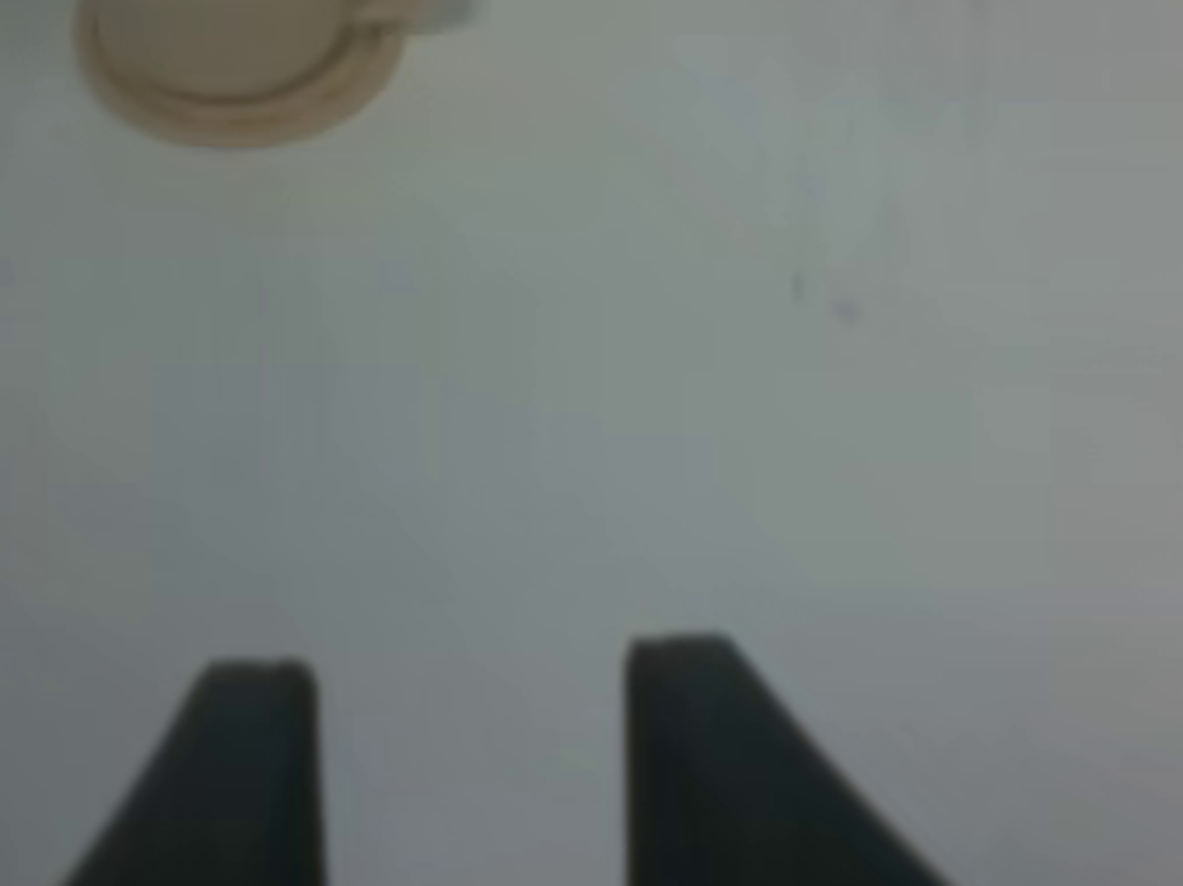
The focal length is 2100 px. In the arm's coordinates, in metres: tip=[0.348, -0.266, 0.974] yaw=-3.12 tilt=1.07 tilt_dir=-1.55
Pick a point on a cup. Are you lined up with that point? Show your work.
Cup: pixel (243, 36)
Spot straight below the gripper: below the image
Gap right in the image ~ -0.031 m
Gap up in the image ~ 0.256 m
Image right, in the arm's axes = (cos(yaw), sin(yaw)) = (cos(-3.12), sin(-3.12)) = (-1.000, -0.022)
Image up, in the arm's axes = (-sin(yaw), cos(yaw)) = (0.022, -1.000)
Move = gap right * image right + gap up * image up = -0.031 * (-1.000, -0.022) + 0.256 * (0.022, -1.000) = (0.037, -0.255) m
Target = tip + move = (0.348, -0.266) + (0.037, -0.255) = (0.385, -0.521) m
Distance to move = sqrt(0.037**2 + (-0.255)**2) = 0.258 m
Lined up (within 0.02 m)? 0.258 >= 0.02, so no
